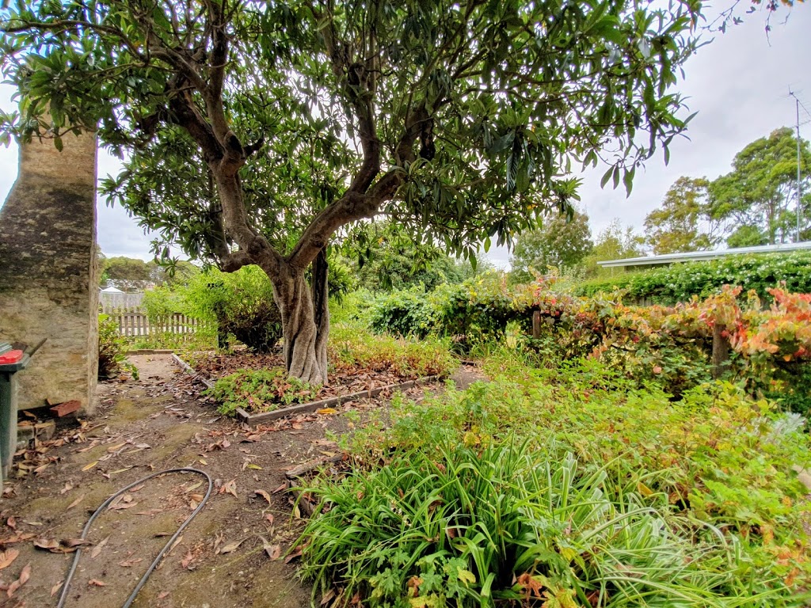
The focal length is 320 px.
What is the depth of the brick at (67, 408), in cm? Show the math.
Opposite edges: (51, 412), (80, 402)
Actual span ~ 27.3 cm
Span in pixels = sqrt((80 - 51)**2 + (412 - 402)**2) = 31 px
Distance from the camera = focal length * actual span / span in pixels = 320 * 27.3 / 31 = 281.8 cm
